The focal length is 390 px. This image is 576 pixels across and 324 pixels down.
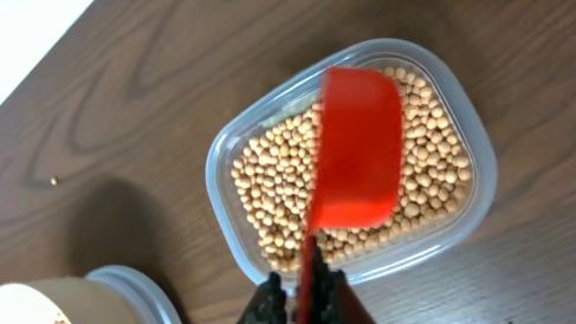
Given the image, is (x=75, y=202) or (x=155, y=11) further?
(x=75, y=202)

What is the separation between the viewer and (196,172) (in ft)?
1.130

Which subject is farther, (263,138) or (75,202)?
(75,202)

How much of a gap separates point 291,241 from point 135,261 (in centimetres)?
21.4

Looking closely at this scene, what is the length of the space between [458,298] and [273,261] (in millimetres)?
128

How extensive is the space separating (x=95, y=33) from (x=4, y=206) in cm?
26.0

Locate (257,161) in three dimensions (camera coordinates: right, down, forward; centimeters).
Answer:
(-2.1, 0.0, 25.7)

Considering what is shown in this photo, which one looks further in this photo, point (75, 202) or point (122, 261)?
point (75, 202)

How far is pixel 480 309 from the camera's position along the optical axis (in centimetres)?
25.0

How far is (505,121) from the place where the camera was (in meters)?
0.240

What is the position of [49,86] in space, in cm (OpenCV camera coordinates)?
(-26.4, -8.3, 42.5)

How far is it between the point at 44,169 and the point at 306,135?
1.144 ft

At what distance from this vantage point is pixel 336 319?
68 mm

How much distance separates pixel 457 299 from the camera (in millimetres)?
256

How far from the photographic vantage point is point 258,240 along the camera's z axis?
25.0 cm

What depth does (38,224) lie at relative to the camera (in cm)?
44.9

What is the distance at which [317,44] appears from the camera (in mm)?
291
